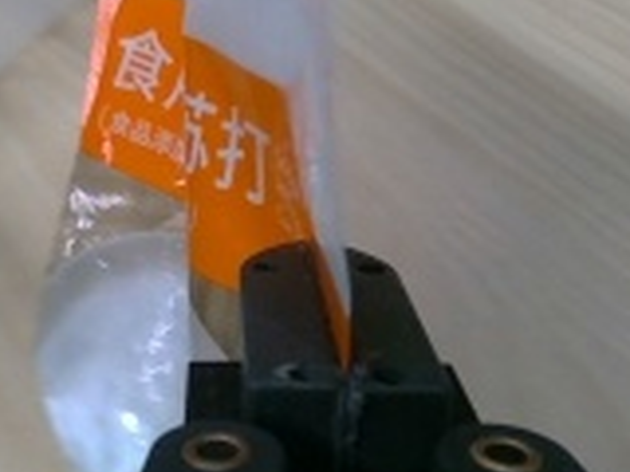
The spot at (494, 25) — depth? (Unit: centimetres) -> 27.7
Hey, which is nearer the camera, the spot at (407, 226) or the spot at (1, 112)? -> spot at (407, 226)
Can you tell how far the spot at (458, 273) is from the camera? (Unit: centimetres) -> 23.4
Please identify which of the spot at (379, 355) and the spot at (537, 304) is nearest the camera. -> spot at (379, 355)
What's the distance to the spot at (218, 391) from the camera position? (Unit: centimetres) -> 8.9
